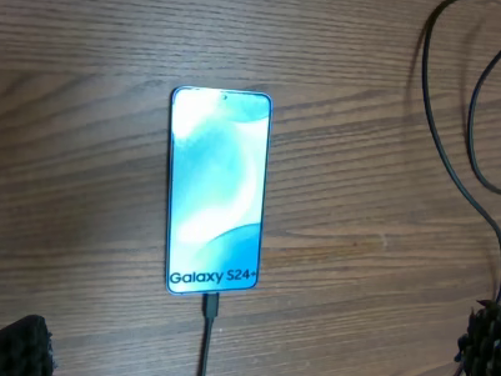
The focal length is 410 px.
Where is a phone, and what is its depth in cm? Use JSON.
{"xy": [219, 118], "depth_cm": 29.9}
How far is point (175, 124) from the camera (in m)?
0.291
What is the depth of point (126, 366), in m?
0.326
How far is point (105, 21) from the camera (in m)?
0.271
